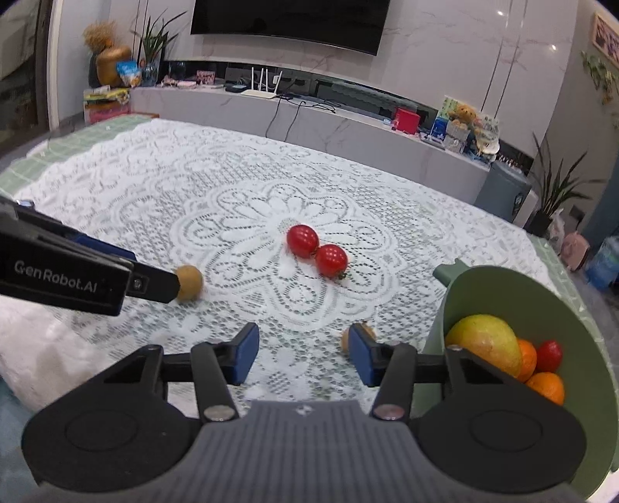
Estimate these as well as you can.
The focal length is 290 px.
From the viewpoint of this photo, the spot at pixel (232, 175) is 40.4 centimetres away.
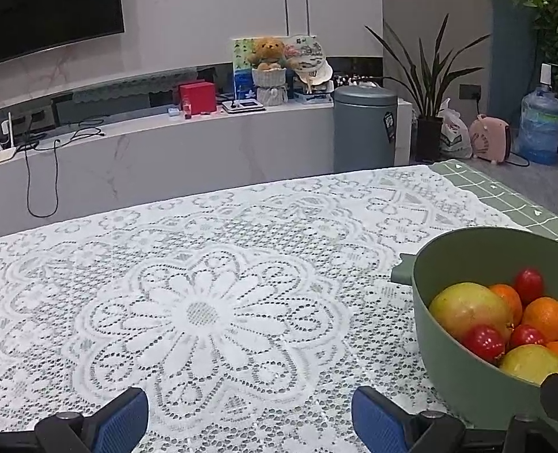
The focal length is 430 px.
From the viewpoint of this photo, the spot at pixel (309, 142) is 176.9 centimetres away.
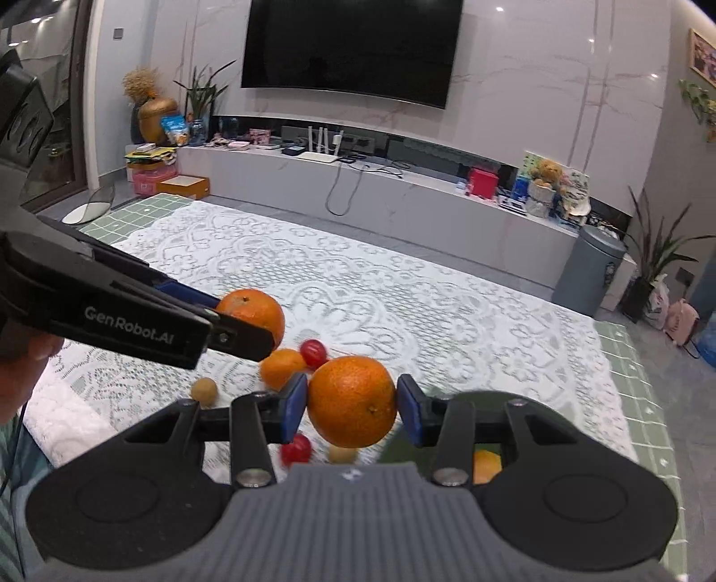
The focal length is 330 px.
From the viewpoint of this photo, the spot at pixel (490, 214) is 145.0 centimetres away.
